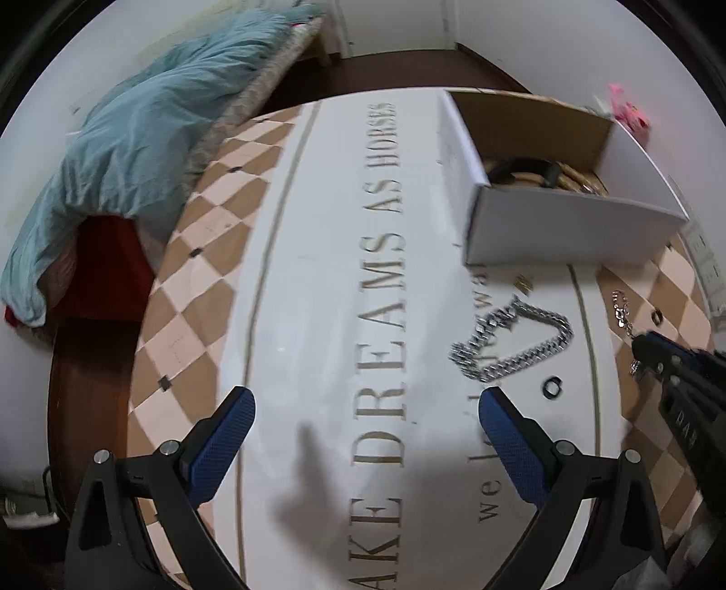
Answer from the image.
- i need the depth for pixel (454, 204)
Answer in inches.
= 6.9
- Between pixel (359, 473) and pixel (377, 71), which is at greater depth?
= pixel (377, 71)
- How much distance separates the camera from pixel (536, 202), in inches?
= 4.4
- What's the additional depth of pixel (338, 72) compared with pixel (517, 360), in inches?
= 49.2
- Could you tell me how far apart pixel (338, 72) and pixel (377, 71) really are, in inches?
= 11.1
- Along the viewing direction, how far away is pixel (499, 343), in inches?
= 5.9
